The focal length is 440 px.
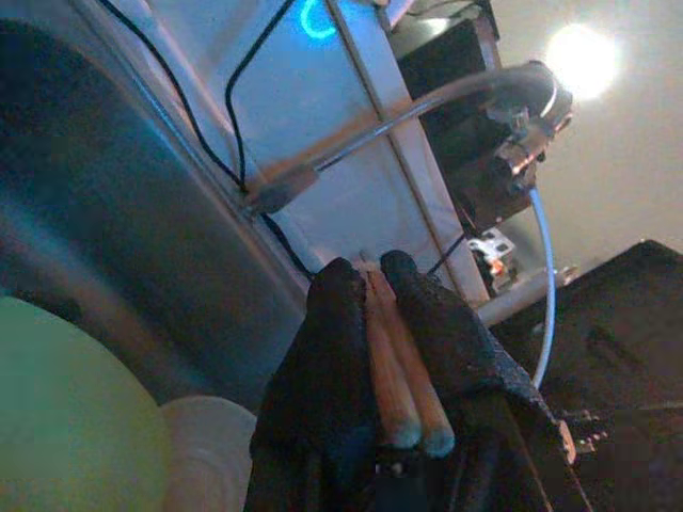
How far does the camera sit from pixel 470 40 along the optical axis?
53.1 cm

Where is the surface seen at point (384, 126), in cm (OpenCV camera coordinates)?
(4.1, -14.0, 45.0)

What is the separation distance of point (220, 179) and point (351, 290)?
15.71 inches

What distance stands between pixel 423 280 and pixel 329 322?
0.077ft

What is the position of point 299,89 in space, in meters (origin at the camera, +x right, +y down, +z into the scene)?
(-0.049, -0.181, 0.452)

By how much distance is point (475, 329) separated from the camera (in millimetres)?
70

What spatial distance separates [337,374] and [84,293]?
0.44 m

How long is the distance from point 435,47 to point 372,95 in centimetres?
13.3

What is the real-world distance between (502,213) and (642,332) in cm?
21.6

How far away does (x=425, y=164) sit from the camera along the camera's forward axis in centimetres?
50.5

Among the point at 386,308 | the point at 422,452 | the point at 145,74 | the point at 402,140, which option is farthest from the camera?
the point at 402,140

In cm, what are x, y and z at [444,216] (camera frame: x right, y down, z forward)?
(12.6, -5.6, 54.8)

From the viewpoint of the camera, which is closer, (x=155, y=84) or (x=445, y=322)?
(x=445, y=322)

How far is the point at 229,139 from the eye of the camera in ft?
1.49

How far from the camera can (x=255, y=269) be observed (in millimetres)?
487

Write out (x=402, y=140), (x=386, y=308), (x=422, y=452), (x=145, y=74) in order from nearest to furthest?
(x=422, y=452) < (x=386, y=308) < (x=145, y=74) < (x=402, y=140)

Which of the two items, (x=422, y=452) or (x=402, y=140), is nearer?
(x=422, y=452)

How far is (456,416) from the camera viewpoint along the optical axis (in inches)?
2.34

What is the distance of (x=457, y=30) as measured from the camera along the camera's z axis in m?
0.53

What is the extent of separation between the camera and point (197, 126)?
43.3 centimetres

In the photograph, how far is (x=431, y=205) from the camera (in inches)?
21.04

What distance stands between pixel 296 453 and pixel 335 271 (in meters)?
0.04

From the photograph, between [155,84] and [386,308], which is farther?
[155,84]
